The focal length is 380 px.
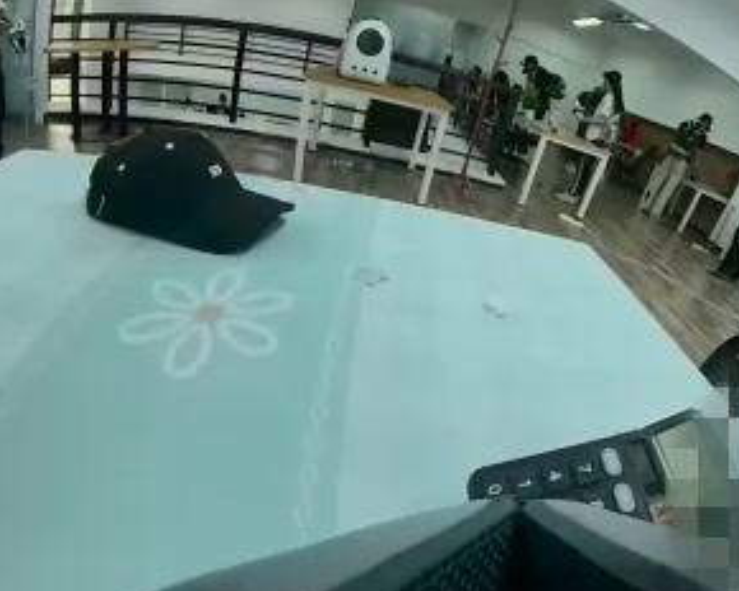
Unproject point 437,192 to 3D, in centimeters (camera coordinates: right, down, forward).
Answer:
(51.7, -84.9, 309.6)

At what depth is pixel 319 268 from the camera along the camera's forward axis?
1.618 feet

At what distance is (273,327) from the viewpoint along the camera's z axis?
1.292 feet

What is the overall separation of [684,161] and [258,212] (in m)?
5.470

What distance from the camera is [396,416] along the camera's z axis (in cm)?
31.6

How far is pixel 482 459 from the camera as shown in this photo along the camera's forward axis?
28.2 centimetres

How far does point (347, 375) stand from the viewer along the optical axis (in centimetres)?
34.9

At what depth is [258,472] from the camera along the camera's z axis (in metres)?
0.265

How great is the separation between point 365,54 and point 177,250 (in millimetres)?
2356

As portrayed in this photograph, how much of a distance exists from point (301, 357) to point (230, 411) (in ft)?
0.264

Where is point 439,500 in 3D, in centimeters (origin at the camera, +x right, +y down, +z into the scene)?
(4.2, 14.6, 25.2)

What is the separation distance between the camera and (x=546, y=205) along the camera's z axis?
3.449m

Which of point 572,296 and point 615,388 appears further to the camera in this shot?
point 572,296

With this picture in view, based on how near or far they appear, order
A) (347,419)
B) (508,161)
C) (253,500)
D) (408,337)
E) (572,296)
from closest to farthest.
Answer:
(253,500) → (347,419) → (408,337) → (572,296) → (508,161)

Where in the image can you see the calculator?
(587, 477)

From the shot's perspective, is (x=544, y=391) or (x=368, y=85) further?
(x=368, y=85)

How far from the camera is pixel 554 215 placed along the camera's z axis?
325.2cm

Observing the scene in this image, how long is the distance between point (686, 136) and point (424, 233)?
5.251 metres
